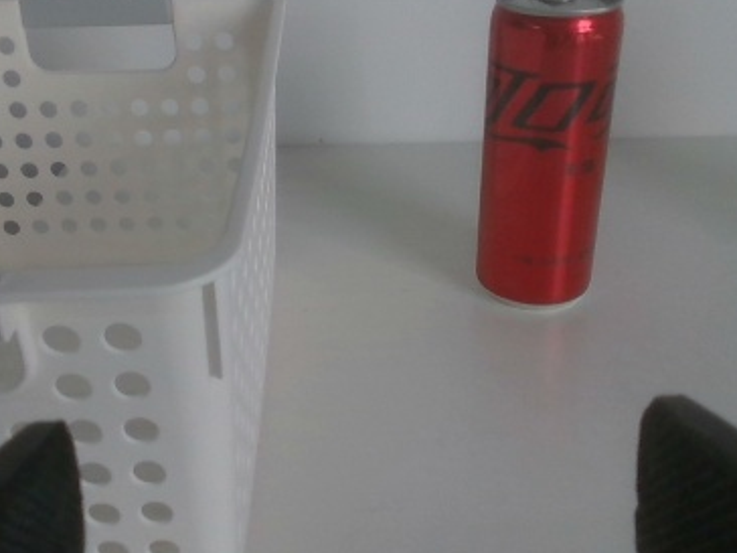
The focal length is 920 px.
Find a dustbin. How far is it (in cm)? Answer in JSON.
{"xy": [96, 179], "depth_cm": 48.3}
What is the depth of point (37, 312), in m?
0.22
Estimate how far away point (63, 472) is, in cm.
11.0
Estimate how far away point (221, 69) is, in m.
0.46
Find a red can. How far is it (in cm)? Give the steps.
Pixel: (547, 142)
Edges: (485, 135), (606, 147)
Span in pixels = √((606 − 485)² + (147 − 135)²) = 122 px
Physical span ≈ 5.3 cm
Depth = focal length × physical span ÷ span in pixels = 920 × 5.3 ÷ 122 = 40.0 cm
